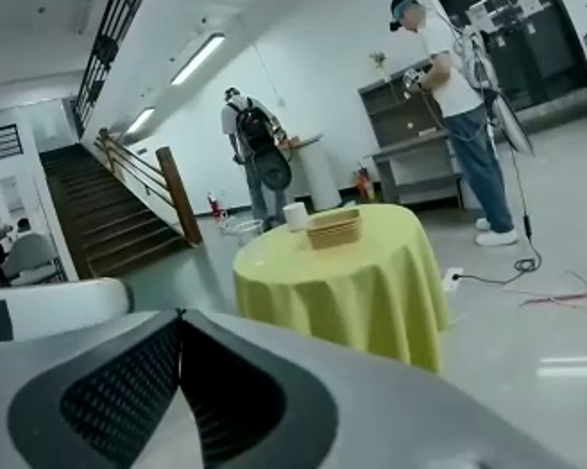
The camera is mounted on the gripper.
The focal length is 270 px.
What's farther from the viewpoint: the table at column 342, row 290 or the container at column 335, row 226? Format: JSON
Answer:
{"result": "container"}
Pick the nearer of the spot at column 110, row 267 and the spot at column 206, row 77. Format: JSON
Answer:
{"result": "spot at column 110, row 267"}
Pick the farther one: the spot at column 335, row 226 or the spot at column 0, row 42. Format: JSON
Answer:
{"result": "spot at column 0, row 42"}
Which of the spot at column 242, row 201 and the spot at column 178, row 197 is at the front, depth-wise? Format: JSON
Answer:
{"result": "spot at column 178, row 197"}
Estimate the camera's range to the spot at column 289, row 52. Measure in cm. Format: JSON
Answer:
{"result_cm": 260}
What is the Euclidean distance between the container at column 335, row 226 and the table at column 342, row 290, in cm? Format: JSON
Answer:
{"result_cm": 18}
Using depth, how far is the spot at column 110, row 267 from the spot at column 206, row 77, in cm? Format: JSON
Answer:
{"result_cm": 290}
